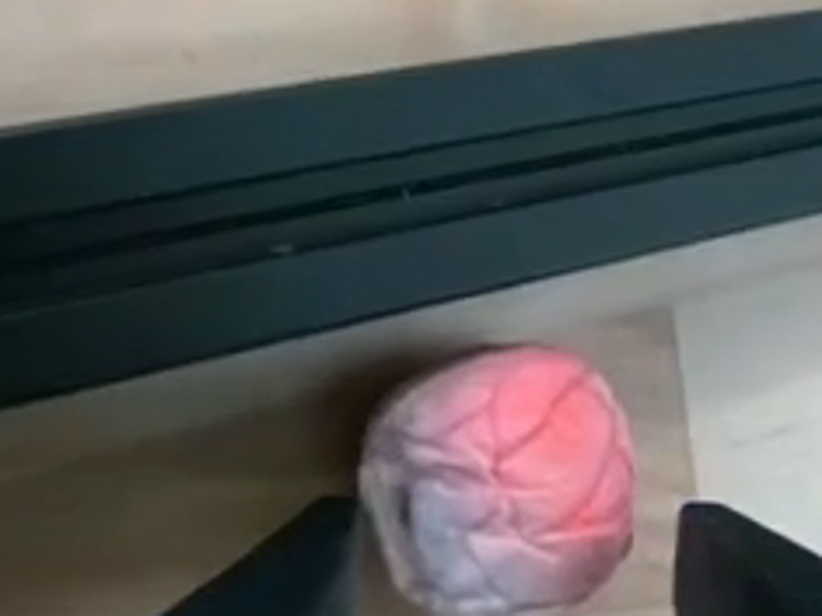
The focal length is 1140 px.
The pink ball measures 26 millimeters across.
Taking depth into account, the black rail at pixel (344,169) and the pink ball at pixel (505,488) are 32 millimeters apart.
